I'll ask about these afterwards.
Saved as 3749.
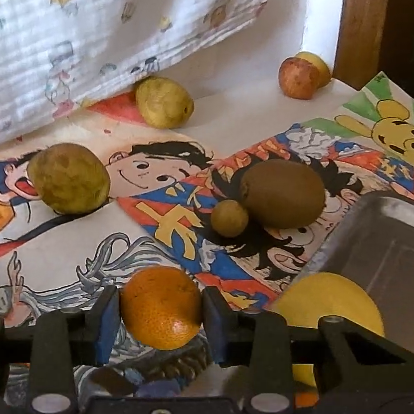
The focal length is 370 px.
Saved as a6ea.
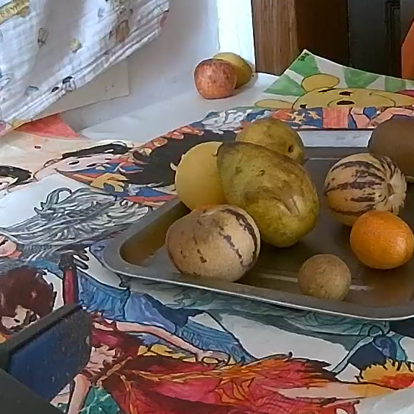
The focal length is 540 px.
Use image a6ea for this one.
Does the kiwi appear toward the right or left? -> right
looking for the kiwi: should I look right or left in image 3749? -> right
